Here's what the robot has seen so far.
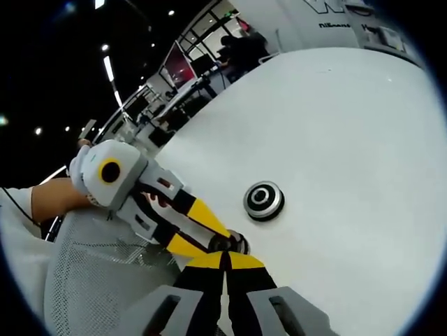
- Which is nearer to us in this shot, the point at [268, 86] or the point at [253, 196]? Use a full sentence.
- Of the point at [268, 86] and the point at [253, 196], nearest the camera position is the point at [253, 196].
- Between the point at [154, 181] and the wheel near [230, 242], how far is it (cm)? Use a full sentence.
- The wheel near [230, 242] and the point at [154, 181] sit about 10.7 centimetres from each other.
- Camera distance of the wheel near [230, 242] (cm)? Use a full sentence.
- The wheel near [230, 242] is at a depth of 13.5 centimetres.
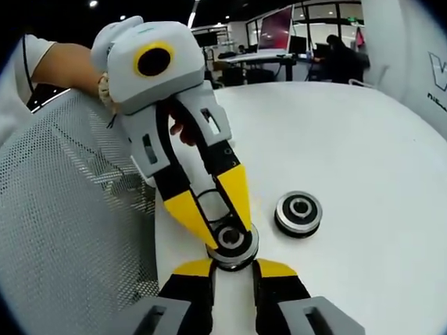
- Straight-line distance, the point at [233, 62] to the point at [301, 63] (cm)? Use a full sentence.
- In the real scene, the point at [233, 62] and the point at [301, 63] are separated by 155.1 centimetres, point to point.
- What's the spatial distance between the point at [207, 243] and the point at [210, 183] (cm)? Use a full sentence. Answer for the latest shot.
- The vector from the point at [207, 243] to the point at [210, 183] has a length of 9.0 centimetres.
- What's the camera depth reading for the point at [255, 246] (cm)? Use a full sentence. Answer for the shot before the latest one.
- The distance between the lens and the point at [255, 246] is 13.7 centimetres.
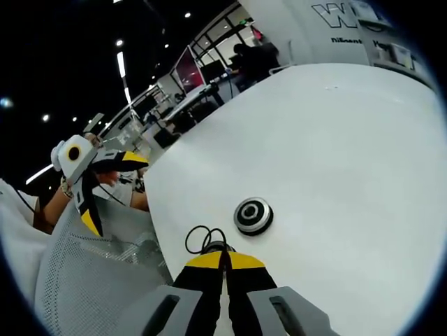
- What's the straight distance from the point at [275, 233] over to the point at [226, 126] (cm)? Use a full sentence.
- The 3D distance between the point at [275, 233] and the point at [226, 126] comes to 35.1 centimetres.
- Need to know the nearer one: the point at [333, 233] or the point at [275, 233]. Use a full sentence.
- Between the point at [275, 233] and the point at [333, 233], the nearer to the camera turns out to be the point at [333, 233].
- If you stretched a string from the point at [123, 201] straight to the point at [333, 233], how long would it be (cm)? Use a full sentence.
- A string stretched from the point at [123, 201] to the point at [333, 233] would measure 65.4 centimetres.
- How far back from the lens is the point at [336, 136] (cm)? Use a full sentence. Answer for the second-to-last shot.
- The point at [336, 136] lies at roughly 23.3 centimetres from the camera.
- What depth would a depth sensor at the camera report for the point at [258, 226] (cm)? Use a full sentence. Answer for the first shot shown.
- Along the camera's viewing axis, the point at [258, 226] is 15.1 centimetres out.
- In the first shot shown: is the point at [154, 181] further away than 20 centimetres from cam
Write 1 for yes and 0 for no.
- 0
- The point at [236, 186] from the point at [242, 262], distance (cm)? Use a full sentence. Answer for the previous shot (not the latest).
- The Euclidean distance from the point at [236, 186] to the point at [242, 262] measures 5.7 centimetres.
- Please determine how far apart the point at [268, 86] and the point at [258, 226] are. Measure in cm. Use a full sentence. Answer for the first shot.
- The segment joining the point at [268, 86] and the point at [258, 226] has a length of 41.8 centimetres.
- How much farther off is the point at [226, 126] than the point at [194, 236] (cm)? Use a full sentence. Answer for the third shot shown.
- The additional distance from the camera to the point at [226, 126], beyond the point at [194, 236], is 22.5 centimetres.
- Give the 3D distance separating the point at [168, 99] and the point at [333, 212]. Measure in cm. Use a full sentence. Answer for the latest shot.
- The point at [333, 212] lies at a distance from the point at [168, 99] of about 440.9 centimetres.
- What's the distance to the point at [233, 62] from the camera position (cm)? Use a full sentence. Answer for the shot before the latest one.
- In camera coordinates, the point at [233, 62] has a depth of 51.1 centimetres.
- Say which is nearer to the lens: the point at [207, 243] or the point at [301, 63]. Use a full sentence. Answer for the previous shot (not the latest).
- Comparing how far the point at [207, 243] and the point at [301, 63] are from the camera, the nearer is the point at [207, 243].
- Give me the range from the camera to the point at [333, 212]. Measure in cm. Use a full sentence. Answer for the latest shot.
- The camera sees the point at [333, 212] at a depth of 12.1 centimetres.
